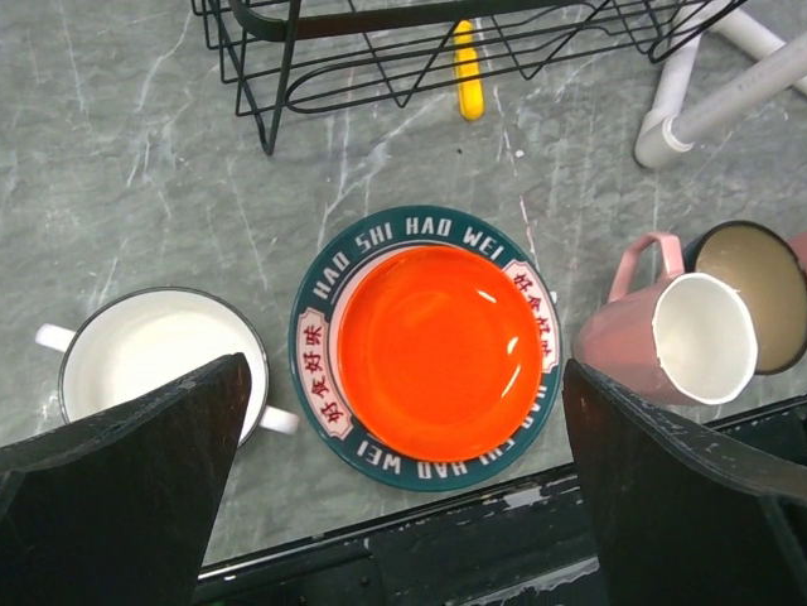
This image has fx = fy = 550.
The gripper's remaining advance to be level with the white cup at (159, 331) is 107 mm.
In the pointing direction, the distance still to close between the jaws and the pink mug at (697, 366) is 125 mm.
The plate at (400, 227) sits 258 mm from the gripper's fingertips.
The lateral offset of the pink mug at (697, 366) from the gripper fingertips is 192 mm to the right.
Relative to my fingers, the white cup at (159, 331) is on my left.
